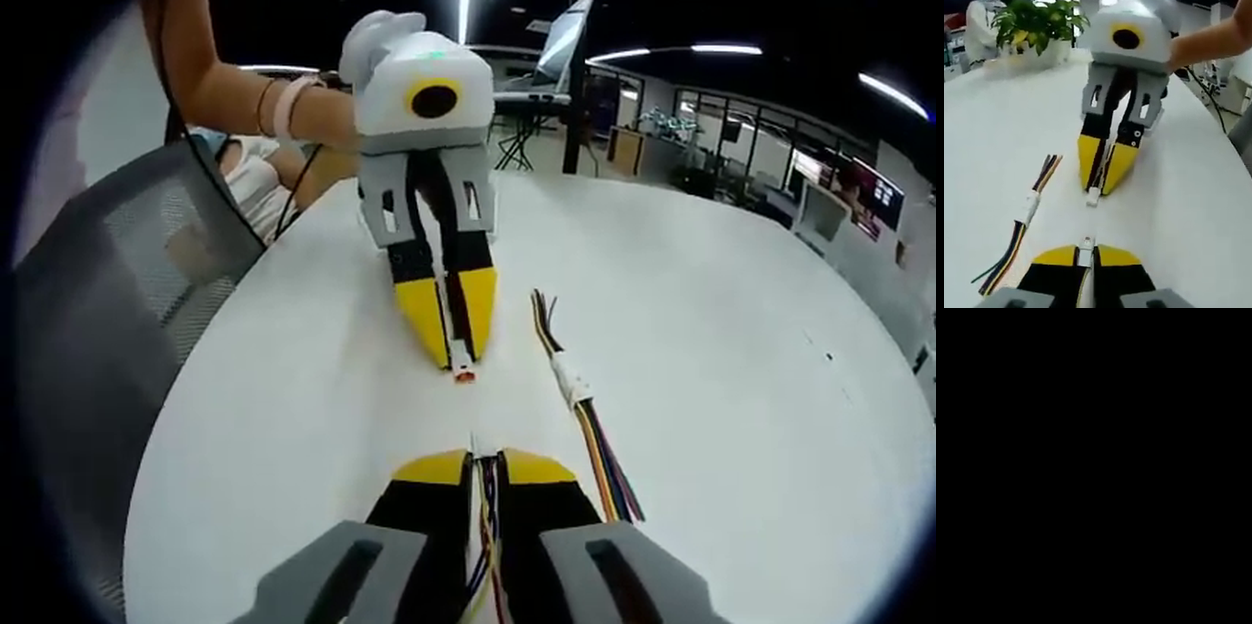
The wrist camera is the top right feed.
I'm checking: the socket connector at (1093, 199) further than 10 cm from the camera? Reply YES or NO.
YES
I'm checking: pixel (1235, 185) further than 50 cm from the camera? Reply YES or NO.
NO
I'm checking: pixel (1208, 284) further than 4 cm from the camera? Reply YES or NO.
YES
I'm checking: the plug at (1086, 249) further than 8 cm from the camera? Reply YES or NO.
YES
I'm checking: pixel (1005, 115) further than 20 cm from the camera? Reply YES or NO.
YES
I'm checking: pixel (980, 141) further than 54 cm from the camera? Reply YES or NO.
NO
